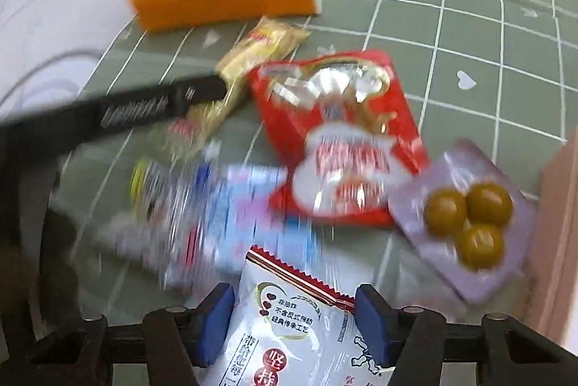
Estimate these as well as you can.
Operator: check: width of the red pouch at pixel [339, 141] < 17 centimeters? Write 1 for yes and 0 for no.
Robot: 1
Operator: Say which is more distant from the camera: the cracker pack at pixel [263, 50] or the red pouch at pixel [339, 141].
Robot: the cracker pack
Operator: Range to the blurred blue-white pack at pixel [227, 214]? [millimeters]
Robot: 222 millimeters
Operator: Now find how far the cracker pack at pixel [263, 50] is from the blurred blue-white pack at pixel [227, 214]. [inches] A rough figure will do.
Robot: 5 inches
